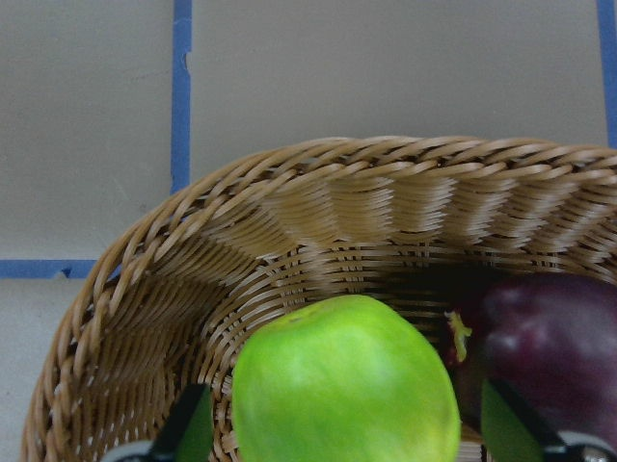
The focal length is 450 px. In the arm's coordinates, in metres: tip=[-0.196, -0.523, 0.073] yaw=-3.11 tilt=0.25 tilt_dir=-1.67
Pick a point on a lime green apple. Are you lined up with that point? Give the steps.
Lime green apple: at (343, 385)
Where the gripper would land: (343, 393)
Error right in the picture ≈ -0.002 m
Error up in the picture ≈ 0.005 m
Picture right, in the arm's axes = (cos(yaw), sin(yaw)) = (cos(-3.11), sin(-3.11)) = (-1.000, -0.032)
Picture up, in the arm's axes = (-sin(yaw), cos(yaw)) = (0.032, -1.000)
Move = error right × picture right + error up × picture up = -0.002 × (-1.000, -0.032) + 0.005 × (0.032, -1.000) = (0.002, -0.005) m
Target = tip + move = (-0.196, -0.523) + (0.002, -0.005) = (-0.194, -0.528) m
Length of the move = √(0.002² + (-0.005)²) = 0.005 m
Lined up (within 0.02 m)? 0.005 < 0.02, so yes
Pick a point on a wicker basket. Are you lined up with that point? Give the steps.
Wicker basket: at (386, 192)
Where the gripper would land: (343, 393)
Error right in the picture ≈ 0.020 m
Error up in the picture ≈ 0.075 m
Picture right, in the arm's axes = (cos(yaw), sin(yaw)) = (cos(-3.11), sin(-3.11)) = (-1.000, -0.032)
Picture up, in the arm's axes = (-sin(yaw), cos(yaw)) = (0.032, -1.000)
Move = error right × picture right + error up × picture up = 0.020 × (-1.000, -0.032) + 0.075 × (0.032, -1.000) = (-0.018, -0.076) m
Target = tip + move = (-0.196, -0.523) + (-0.018, -0.076) = (-0.214, -0.599) m
Length of the move = √((-0.018)² + (-0.076)²) = 0.078 m
Lined up (within 0.02 m)? 0.078 ≥ 0.02, so no
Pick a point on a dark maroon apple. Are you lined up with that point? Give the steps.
Dark maroon apple: at (559, 337)
Where the gripper would land: (343, 393)
Error right in the picture ≈ 0.075 m
Error up in the picture ≈ 0.018 m
Picture right, in the arm's axes = (cos(yaw), sin(yaw)) = (cos(-3.11), sin(-3.11)) = (-1.000, -0.032)
Picture up, in the arm's axes = (-sin(yaw), cos(yaw)) = (0.032, -1.000)
Move = error right × picture right + error up × picture up = 0.075 × (-1.000, -0.032) + 0.018 × (0.032, -1.000) = (-0.074, -0.020) m
Target = tip + move = (-0.196, -0.523) + (-0.074, -0.020) = (-0.270, -0.543) m
Length of the move = √((-0.074)² + (-0.020)²) = 0.077 m
Lined up (within 0.02 m)? 0.077 ≥ 0.02, so no
